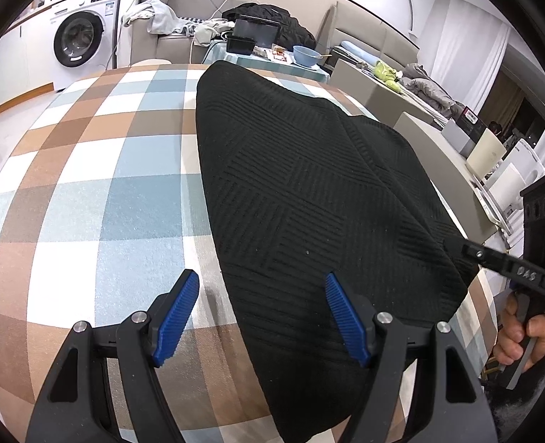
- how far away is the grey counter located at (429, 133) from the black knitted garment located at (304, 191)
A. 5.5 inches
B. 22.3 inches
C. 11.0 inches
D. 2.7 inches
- B.
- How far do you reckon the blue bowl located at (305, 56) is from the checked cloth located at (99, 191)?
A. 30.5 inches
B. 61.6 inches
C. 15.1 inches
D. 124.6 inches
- B.
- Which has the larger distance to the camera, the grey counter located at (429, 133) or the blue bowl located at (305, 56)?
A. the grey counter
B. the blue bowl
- B.
